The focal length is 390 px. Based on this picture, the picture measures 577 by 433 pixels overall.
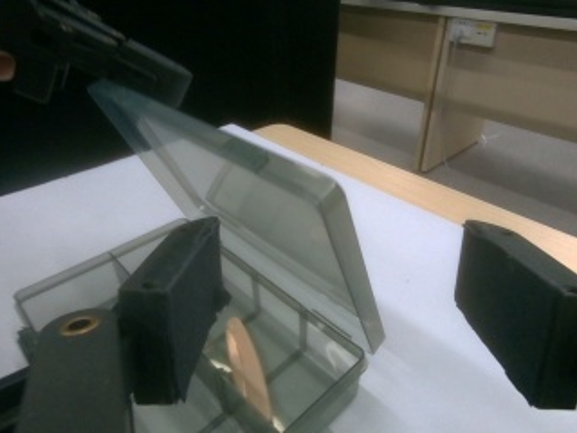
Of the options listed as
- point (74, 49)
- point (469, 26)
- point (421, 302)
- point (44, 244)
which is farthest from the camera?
point (469, 26)

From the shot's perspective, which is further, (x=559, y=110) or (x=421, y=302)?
(x=559, y=110)

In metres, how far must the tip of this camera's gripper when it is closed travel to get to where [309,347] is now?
0.170

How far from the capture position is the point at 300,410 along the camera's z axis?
9.21 inches

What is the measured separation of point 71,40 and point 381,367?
0.855 ft

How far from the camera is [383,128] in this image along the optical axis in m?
2.236

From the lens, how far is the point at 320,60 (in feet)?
4.092

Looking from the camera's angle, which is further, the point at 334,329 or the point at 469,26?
the point at 469,26

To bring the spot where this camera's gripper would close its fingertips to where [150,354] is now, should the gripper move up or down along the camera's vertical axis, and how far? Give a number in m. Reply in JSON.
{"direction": "down", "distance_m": 0.017}

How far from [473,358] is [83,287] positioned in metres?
0.282

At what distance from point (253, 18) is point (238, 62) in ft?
0.370

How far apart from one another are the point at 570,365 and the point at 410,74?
1758 mm

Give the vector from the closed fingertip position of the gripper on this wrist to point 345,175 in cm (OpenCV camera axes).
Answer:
(5.6, -5.6, 36.4)

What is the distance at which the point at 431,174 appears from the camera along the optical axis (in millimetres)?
1799

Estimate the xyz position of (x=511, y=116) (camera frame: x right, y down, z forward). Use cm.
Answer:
(84.8, -38.1, 145.1)

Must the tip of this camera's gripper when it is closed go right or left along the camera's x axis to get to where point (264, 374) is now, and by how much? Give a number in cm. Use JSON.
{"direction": "left", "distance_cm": 2.9}

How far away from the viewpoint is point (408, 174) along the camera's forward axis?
52.0 centimetres

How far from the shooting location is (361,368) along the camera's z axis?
0.214m

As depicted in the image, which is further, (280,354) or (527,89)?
(527,89)

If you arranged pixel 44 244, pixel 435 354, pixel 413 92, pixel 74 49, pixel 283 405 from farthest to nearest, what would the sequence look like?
pixel 413 92 > pixel 44 244 > pixel 435 354 > pixel 283 405 > pixel 74 49

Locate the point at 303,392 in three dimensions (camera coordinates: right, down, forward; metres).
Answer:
(0.010, 0.109, 0.243)

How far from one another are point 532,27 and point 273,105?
3.022 feet

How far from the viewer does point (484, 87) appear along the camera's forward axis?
1.481m

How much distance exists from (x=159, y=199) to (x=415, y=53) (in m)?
1.470

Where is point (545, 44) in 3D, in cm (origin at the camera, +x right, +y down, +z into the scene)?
(85.9, -57.6, 126.6)

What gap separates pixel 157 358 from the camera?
0.069 m

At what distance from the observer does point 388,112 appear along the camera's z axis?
228.0 cm
